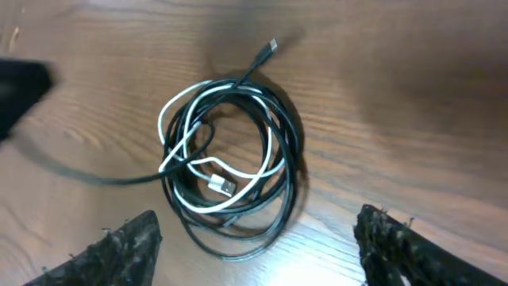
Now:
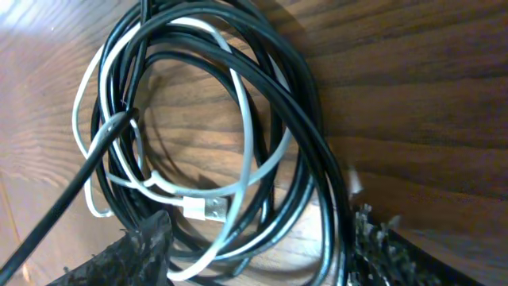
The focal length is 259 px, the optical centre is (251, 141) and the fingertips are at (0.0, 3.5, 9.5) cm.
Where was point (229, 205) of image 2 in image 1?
[235, 188]
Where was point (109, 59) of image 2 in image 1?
[205, 92]
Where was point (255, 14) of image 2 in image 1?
[286, 111]
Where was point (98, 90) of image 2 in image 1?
[188, 105]
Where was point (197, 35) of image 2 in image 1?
[257, 106]
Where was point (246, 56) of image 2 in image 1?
[276, 124]
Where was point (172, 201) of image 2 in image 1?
[204, 176]
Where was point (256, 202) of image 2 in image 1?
[252, 189]
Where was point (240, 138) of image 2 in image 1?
[255, 157]
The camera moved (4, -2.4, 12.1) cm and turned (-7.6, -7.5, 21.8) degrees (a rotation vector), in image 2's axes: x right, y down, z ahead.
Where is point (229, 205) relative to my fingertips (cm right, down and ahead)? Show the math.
Same point in image 1: (235, 188)
Lens distortion: small
Corrected for the turn = (235, 188) rotated by (7.6, 7.5, -21.8) degrees = (280, 150)
Shift in y = 150 - 205 = -55 px
Pixels from centre = 150 - 141 = 9 px
Depth = (focal length · move down - pixels from centre · move ahead) / shift = (259 · (-2.4) - 9 · 12.1) / (-55) = (-621.6 - 108.9) / (-55) = -730.5 / (-55) = 13.3 cm
Right of the camera = (x - centre x) · depth / focal length = (229 - 251) · 13.3 / 259 = -1.1 cm
Down from the camera = (y - centre y) · depth / focal length = (205 - 141) · 13.3 / 259 = 3.3 cm
Offset = (right, down, depth) - fingertips = (-1.1, 3.3, 13.3) - (0.0, 3.5, 9.5) = (-1.1, -0.2, 3.8) cm
Would closing now pinch that exact spot? no
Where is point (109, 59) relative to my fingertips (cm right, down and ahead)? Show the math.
Same point in image 1: (205, 92)
Lens distortion: small
Corrected for the turn = (205, 92) rotated by (7.6, 7.5, -21.8) degrees = (216, 72)
Shift in x = 216 - 109 = 107 px
Pixels from centre = 216 - 251 = -35 px
Depth = (focal length · move right - pixels from centre · move ahead) / shift = (259 · 4 - (-35) · 12.1) / 107 = (1036 - (-423.5)) / 107 = 1459.5 / 107 = 13.6 cm
Right of the camera = (x - centre x) · depth / focal length = (109 - 251) · 13.6 / 259 = -7.5 cm
Down from the camera = (y - centre y) · depth / focal length = (59 - 141) · 13.6 / 259 = -4.3 cm
Offset = (right, down, depth) - fingertips = (-7.5, -4.3, 13.6) - (0.0, 3.5, 9.5) = (-7.5, -7.8, 4.1) cm
Would closing now pinch that exact spot? no
